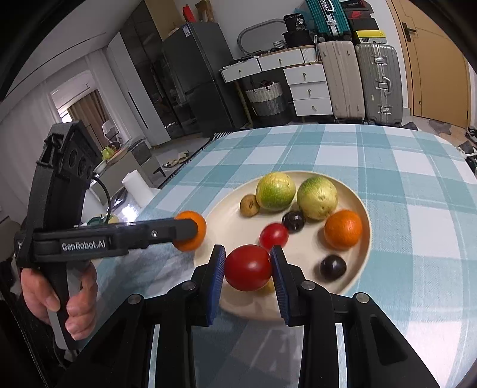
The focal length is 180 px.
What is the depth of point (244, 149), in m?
0.427
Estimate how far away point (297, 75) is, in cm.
119.4
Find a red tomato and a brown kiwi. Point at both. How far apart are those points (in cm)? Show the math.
Red tomato: pixel (273, 236), depth ≈ 18.2 cm
Brown kiwi: pixel (250, 205), depth ≈ 23.4 cm
Offset in the image plane ≈ 3.9 cm
Depth offset = 23.4 - 18.2 = 5.2 cm
Distance = sqrt(offset in the image plane^2 + depth offset^2) = sqrt(3.9^2 + 5.2^2) = 6.5 cm
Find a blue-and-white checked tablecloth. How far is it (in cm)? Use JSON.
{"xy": [402, 167], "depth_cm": 21.5}
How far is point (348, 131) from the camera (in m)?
0.341
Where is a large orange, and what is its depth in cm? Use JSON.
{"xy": [201, 229], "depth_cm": 17.1}
